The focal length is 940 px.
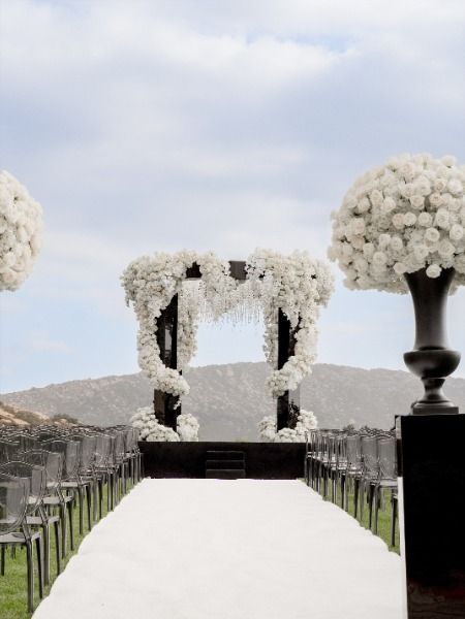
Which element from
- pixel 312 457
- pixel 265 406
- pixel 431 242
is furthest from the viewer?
pixel 265 406

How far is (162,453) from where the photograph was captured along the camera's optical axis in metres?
16.3

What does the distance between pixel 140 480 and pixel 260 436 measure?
2.67 metres

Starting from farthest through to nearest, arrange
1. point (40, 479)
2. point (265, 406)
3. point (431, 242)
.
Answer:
point (265, 406) → point (40, 479) → point (431, 242)

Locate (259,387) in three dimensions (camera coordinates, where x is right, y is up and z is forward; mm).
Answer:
(1198, -3414, 41344)

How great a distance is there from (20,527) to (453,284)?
3.15m

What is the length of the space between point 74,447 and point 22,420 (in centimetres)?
1560

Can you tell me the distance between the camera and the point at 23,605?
5984 mm

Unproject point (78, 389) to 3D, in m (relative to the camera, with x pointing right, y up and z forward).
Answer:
(-6.60, -3.42, 40.38)

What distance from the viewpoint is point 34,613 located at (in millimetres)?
5629

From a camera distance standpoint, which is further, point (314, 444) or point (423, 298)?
point (314, 444)

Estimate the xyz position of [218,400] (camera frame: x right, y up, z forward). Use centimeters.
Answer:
(-59, -386, 3984)

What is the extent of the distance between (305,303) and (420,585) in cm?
1229

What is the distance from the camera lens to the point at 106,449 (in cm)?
1166

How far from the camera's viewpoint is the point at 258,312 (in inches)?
671

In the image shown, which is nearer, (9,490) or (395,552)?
(9,490)

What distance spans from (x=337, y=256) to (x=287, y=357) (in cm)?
1181

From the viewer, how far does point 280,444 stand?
16172 mm

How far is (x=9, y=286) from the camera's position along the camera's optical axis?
8.22 meters

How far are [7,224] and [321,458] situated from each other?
676 centimetres

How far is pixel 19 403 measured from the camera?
125 feet

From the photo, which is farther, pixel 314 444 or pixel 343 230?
pixel 314 444

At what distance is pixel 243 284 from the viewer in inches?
666
